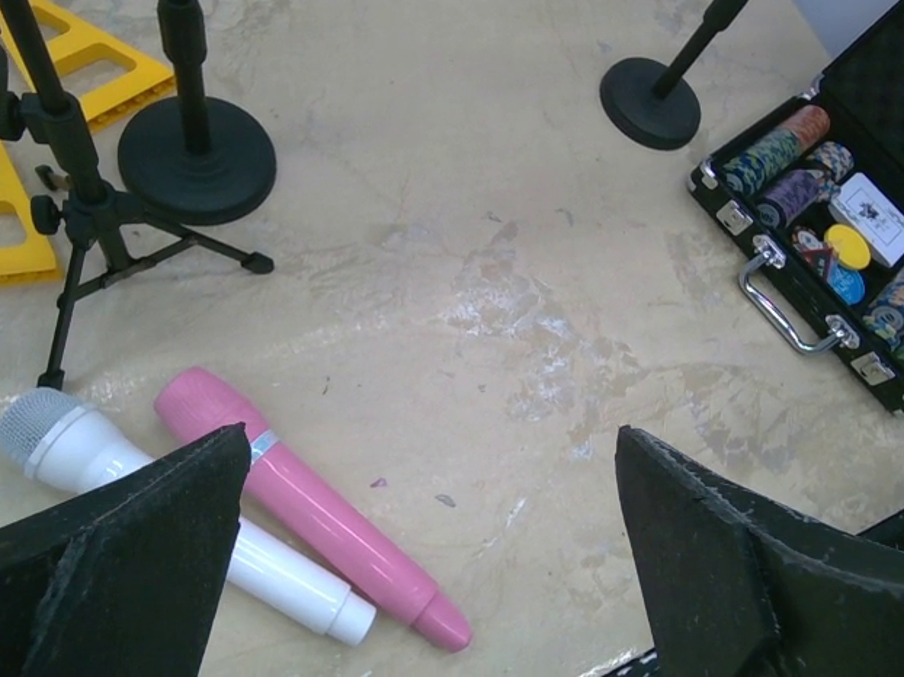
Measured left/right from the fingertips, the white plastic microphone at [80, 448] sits 19.9 cm to the left.
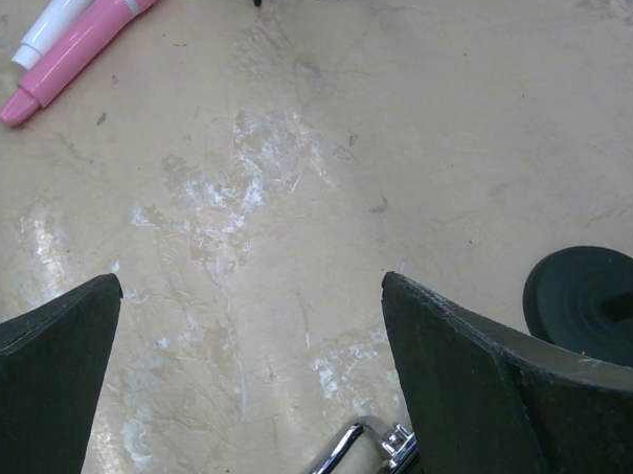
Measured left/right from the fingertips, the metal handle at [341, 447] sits 6.3 cm to the right.
